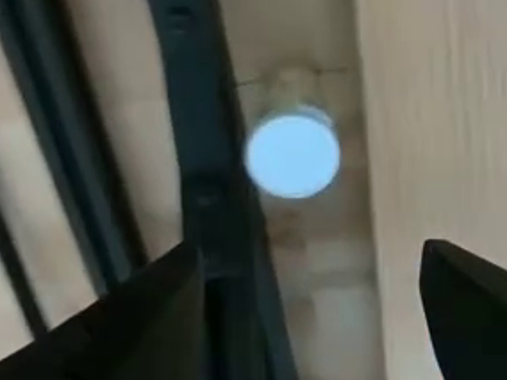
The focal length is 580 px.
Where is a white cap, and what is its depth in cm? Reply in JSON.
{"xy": [291, 143], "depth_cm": 16.1}
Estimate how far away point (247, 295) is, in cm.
18.6
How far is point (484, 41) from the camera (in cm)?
16.7
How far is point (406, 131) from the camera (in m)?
0.181
